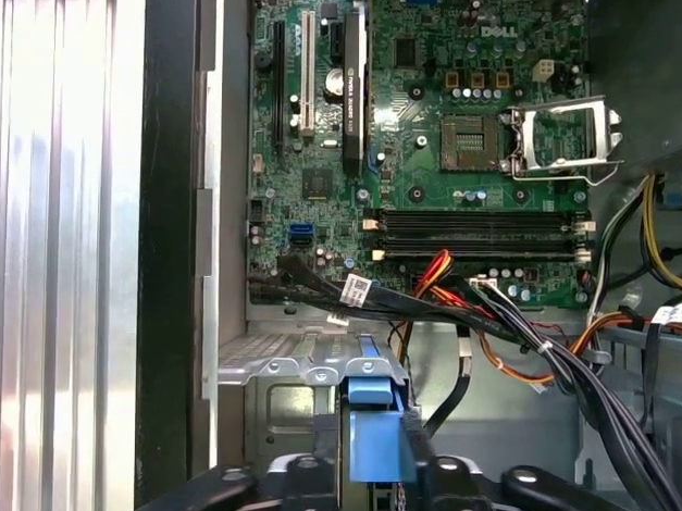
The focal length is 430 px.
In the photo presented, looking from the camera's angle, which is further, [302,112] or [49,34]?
[49,34]

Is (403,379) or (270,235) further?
(270,235)

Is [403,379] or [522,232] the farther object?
[522,232]

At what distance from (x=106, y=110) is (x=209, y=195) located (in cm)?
23.5

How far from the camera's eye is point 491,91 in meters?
0.308

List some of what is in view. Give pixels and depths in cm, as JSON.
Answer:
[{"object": "motherboard", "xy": [431, 159], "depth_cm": 31.3}]

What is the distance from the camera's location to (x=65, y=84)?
33.0cm

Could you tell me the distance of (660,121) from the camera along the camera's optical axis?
0.251m

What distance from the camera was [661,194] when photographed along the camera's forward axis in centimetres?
32.0

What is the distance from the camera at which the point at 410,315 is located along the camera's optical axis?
24.2 cm

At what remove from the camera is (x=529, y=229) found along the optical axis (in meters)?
0.303

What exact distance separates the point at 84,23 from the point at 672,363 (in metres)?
0.457

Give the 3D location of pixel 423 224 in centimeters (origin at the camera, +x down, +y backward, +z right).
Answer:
(-2.2, -30.3, 5.8)

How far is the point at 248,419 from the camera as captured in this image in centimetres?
31.3

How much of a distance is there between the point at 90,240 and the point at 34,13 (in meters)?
0.182

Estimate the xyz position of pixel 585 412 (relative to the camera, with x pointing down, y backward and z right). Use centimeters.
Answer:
(8.6, -23.2, 13.4)

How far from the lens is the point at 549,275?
309mm

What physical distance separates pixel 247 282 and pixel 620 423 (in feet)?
0.784
